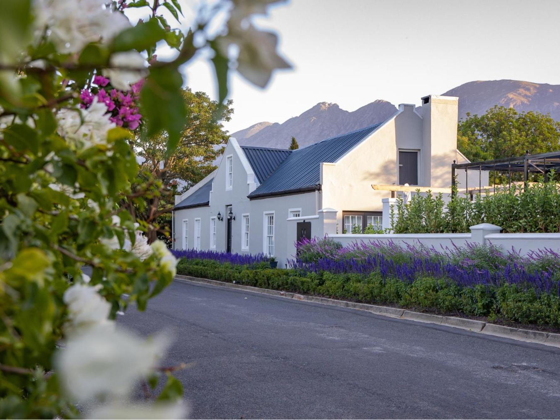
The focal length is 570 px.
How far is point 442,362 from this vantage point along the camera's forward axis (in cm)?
717

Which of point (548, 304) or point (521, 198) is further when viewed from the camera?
point (521, 198)

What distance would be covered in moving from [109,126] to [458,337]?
8550 millimetres

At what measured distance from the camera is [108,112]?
2.12m

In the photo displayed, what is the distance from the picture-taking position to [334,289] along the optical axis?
47.3 feet

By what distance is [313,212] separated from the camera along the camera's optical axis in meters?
20.7

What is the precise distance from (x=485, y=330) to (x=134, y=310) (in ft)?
23.3

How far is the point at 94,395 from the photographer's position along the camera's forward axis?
0.71m

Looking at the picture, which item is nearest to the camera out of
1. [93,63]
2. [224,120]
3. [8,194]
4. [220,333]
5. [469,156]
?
[93,63]

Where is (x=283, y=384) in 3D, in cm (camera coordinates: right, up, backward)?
(4, -185, -600)

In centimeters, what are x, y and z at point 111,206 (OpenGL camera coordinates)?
(-47, 1, -157)

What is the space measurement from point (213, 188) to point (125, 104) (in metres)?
27.5

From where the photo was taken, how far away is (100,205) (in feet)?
4.74

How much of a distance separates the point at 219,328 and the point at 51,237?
8632 millimetres

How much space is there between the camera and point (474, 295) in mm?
10796

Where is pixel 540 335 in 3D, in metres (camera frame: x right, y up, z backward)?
(4.18, -2.01, -9.05)

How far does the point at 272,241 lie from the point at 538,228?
13.3m

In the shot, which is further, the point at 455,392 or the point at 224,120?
the point at 224,120

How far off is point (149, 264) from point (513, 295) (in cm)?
950

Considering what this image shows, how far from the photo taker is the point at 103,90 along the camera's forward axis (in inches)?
81.3

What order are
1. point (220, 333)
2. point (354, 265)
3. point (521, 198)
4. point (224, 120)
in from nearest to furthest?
point (220, 333) < point (521, 198) < point (354, 265) < point (224, 120)

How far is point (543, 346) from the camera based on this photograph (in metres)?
8.48

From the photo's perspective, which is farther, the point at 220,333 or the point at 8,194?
the point at 220,333
